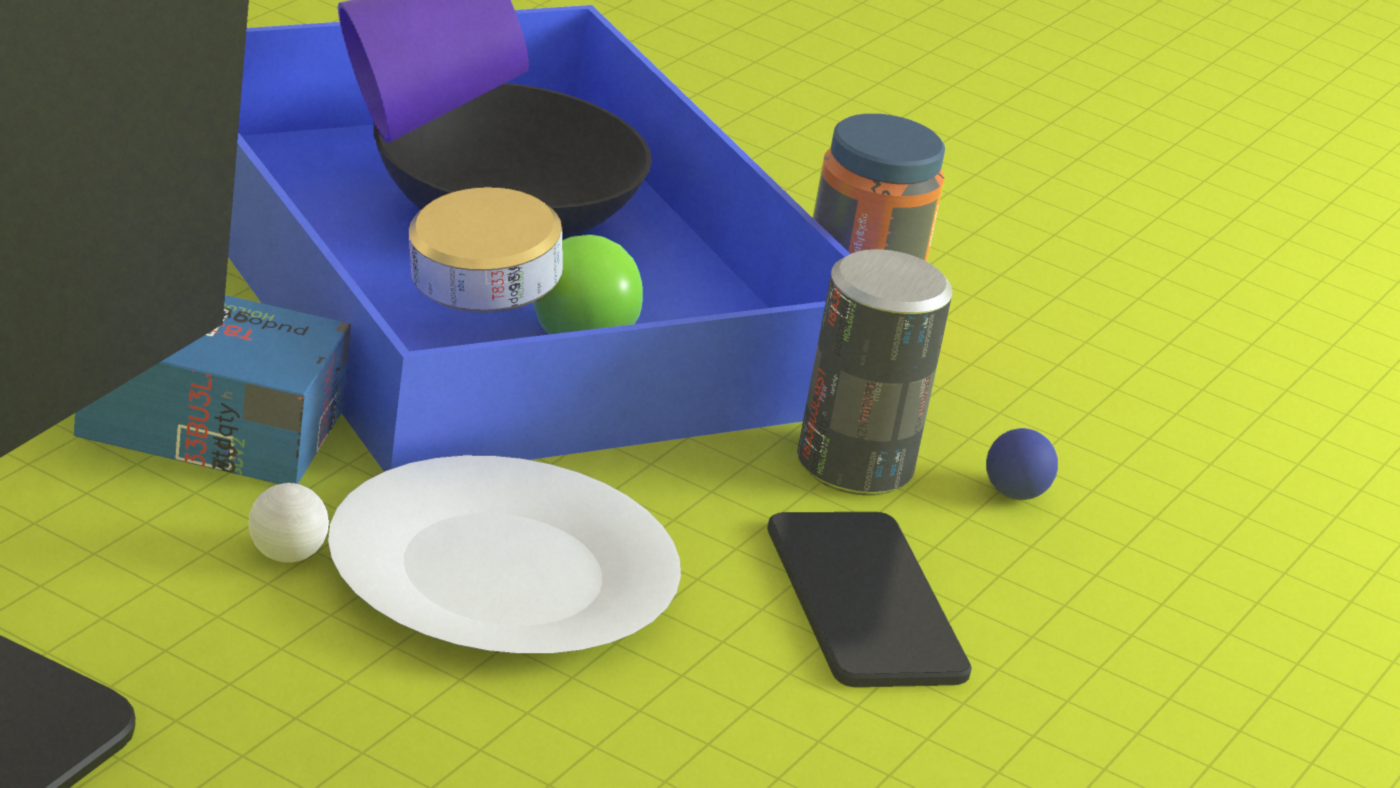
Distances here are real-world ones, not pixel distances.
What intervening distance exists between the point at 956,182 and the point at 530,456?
19.50 inches

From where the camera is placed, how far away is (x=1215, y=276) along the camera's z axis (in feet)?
6.594

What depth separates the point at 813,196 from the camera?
6.641ft

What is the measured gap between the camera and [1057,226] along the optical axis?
6.690 feet

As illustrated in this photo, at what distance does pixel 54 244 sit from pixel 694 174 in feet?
2.089

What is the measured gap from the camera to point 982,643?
160.3cm

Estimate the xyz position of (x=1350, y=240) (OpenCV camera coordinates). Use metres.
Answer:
(0.435, -0.103, 2.086)

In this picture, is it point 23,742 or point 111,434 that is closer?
point 23,742

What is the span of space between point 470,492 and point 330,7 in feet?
2.084

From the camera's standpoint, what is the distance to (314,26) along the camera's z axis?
1.957 metres

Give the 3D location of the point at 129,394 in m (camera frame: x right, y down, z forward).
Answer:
(-0.297, 0.000, 1.626)

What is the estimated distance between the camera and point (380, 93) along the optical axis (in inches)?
71.87

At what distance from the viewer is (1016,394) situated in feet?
6.023

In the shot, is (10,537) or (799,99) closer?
(10,537)

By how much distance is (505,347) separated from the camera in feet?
5.398

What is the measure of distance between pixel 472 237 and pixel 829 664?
0.336m

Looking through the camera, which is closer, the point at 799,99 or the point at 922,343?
the point at 922,343
